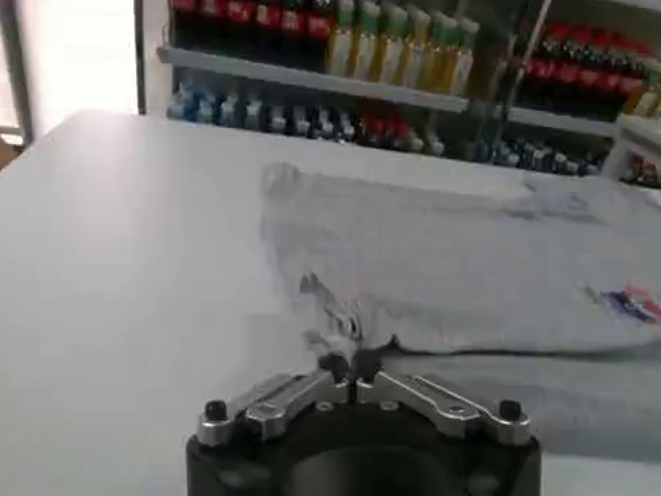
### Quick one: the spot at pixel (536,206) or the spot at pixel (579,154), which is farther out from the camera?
The spot at pixel (579,154)

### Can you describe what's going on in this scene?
A robot gripper with two fingers is at the edge of a grey garment, which looks partly folded on a white table. Behind the table, shelves are stocked with rows of bottled drinks in dark, yellow and other colours.

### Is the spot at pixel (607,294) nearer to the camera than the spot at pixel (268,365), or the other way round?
The spot at pixel (268,365)

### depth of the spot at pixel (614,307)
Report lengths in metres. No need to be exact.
0.34 m

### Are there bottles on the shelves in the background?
Yes, there are rows of bottles on the shelves behind the table.

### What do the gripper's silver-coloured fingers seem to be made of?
Metal

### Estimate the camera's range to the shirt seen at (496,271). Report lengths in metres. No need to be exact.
0.36 m

